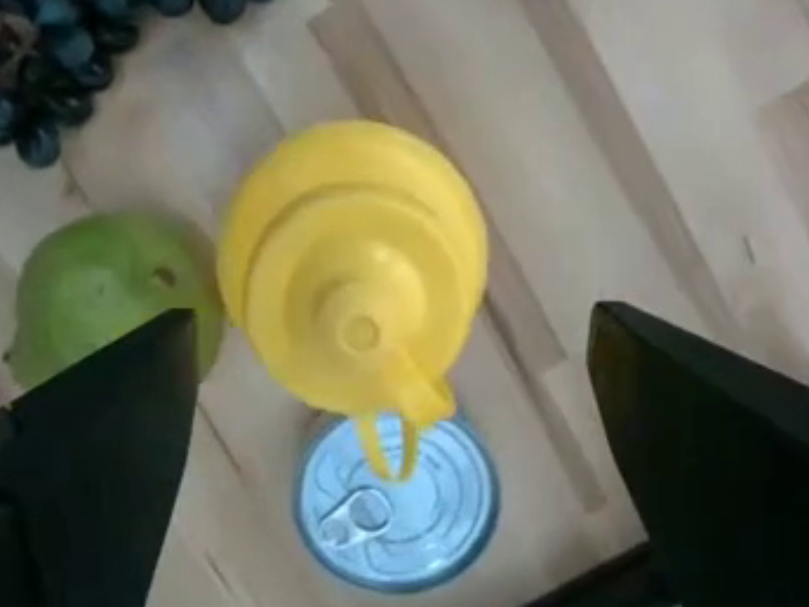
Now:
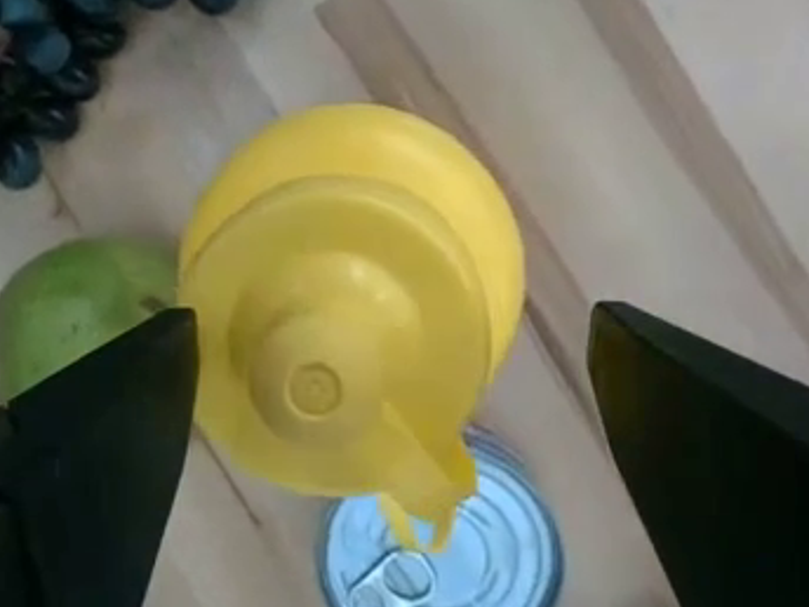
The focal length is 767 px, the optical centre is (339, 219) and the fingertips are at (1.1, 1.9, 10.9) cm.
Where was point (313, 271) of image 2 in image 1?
[349, 254]
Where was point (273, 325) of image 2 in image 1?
[331, 288]
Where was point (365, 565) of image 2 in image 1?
[334, 502]
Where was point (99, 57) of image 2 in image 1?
[113, 53]
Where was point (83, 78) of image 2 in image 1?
[99, 72]
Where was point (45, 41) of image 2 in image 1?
[73, 39]
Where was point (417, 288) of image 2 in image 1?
[422, 269]
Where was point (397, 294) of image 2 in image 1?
[409, 273]
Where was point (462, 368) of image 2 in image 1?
[450, 328]
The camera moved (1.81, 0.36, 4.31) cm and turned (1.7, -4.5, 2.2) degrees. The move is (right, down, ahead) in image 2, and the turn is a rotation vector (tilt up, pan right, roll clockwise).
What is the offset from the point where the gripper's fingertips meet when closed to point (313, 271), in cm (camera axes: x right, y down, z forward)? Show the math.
Match in image 1: (349, 254)
Lens distortion: small
Without the rotation = (349, 254) rotated by (-1.7, 4.5, -2.2) degrees = (411, 275)
Parallax in x = 411 - 313 = 98 px
Pixels from centre = 411 - 339 = 72 px
Depth = (focal length * move right - pixels from centre * move ahead) / parallax = (767 * 1.81 - 72 * 4.31) / 98 = (1388.27 - 310.32) / 98 = 1077.95 / 98 = 11.0 cm
Right of the camera = (x - centre x) * depth / focal length = (313 - 339) * 11.0 / 767 = -0.4 cm
Down from the camera = (y - centre y) * depth / focal length = (271 - 219) * 11.0 / 767 = 0.7 cm
Offset = (right, down, depth) - fingertips = (-0.4, 0.7, 11.0) - (1.1, 1.9, 10.9) = (-1.5, -1.2, 0.1) cm
Would the fingertips close on that exact spot? yes
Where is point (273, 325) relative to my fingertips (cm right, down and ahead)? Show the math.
Match in image 1: (331, 288)
Lens distortion: small
Without the rotation = (331, 288) rotated by (-1.7, 4.5, -2.2) degrees = (394, 310)
Parallax in x = 394 - 273 = 121 px
Pixels from centre = 394 - 339 = 55 px
Depth = (focal length * move right - pixels from centre * move ahead) / parallax = (767 * 1.81 - 55 * 4.31) / 121 = (1388.27 - 237.05) / 121 = 1151.22 / 121 = 9.5 cm
Right of the camera = (x - centre x) * depth / focal length = (273 - 339) * 9.5 / 767 = -0.8 cm
Down from the camera = (y - centre y) * depth / focal length = (325 - 219) * 9.5 / 767 = 1.3 cm
Offset = (right, down, depth) - fingertips = (-0.8, 1.3, 9.5) - (1.1, 1.9, 10.9) = (-1.9, -0.6, -1.4) cm
Would the fingertips close on that exact spot? yes
